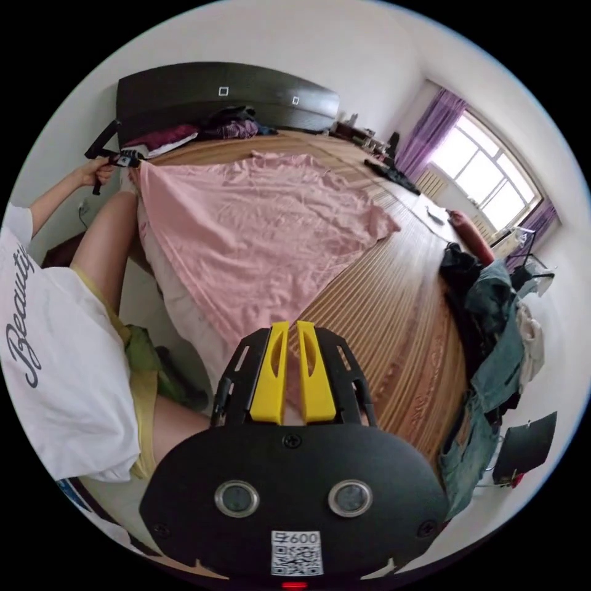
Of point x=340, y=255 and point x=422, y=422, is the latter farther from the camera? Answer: no
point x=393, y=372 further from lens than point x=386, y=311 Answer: no
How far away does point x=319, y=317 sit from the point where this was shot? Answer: 48.1 centimeters from the camera.
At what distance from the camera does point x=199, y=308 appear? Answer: It's about 41.1 centimeters away.
